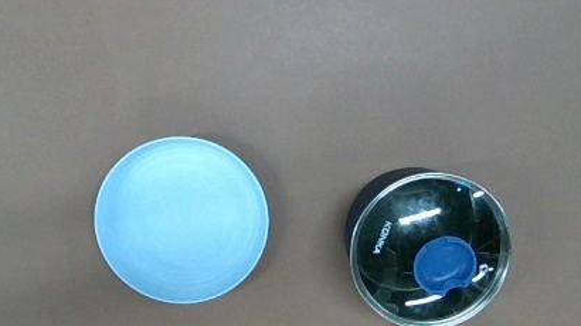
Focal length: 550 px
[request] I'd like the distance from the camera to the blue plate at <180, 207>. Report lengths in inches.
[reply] 25.7
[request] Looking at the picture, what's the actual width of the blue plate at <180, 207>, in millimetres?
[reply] 199
